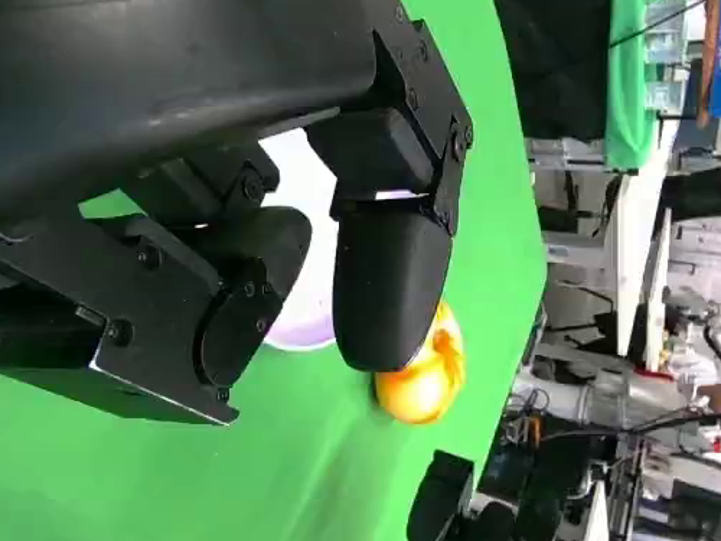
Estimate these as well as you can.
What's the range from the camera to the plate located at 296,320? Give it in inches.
13.3
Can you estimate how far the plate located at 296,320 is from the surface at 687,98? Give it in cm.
104.1
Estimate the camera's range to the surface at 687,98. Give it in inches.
41.3
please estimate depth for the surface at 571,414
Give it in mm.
2834
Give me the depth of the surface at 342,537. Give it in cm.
42.5
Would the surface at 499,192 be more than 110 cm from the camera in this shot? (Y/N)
N
